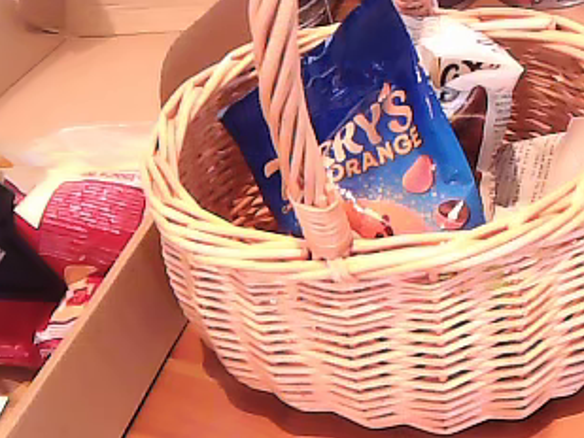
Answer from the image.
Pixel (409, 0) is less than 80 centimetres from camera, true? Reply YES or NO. YES.
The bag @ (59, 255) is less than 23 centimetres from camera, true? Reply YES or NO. NO.
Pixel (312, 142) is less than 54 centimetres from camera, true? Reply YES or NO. YES.
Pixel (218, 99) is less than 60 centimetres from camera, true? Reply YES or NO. YES.
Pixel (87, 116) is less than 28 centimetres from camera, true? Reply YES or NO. NO.
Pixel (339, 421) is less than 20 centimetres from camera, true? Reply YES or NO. NO.
